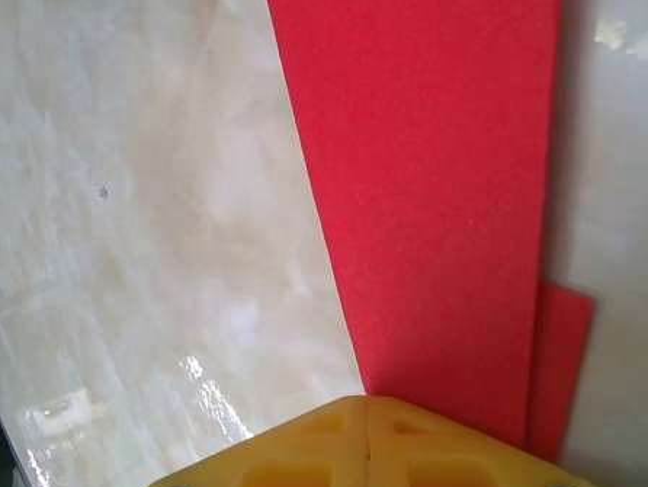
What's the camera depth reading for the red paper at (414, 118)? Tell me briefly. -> 7.6 cm or so.
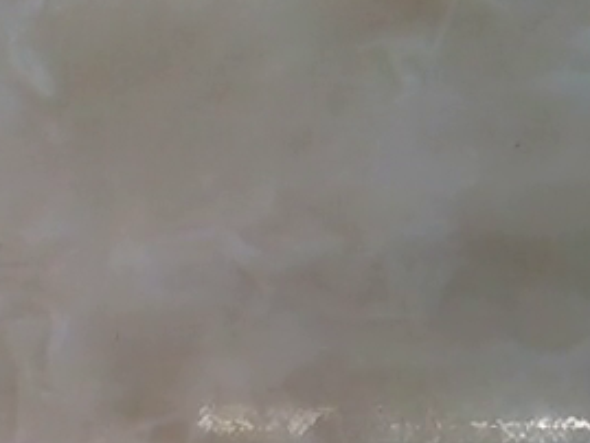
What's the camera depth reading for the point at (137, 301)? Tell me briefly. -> 17.1 cm or so.
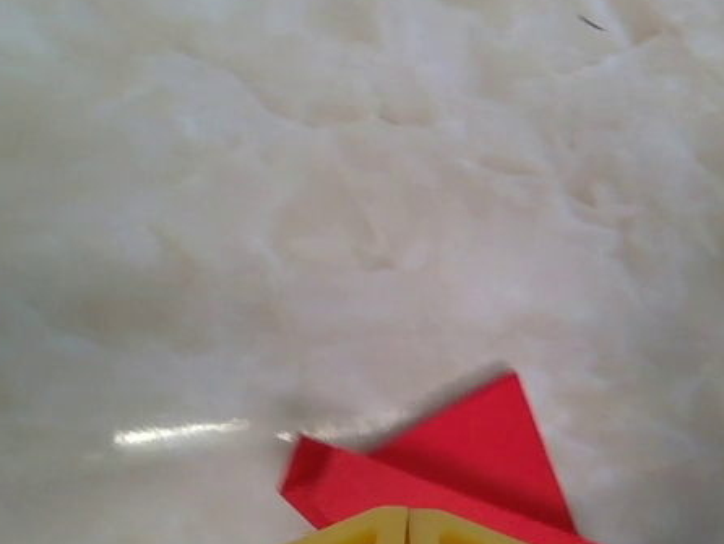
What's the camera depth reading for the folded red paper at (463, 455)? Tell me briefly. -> 17.9 cm or so.
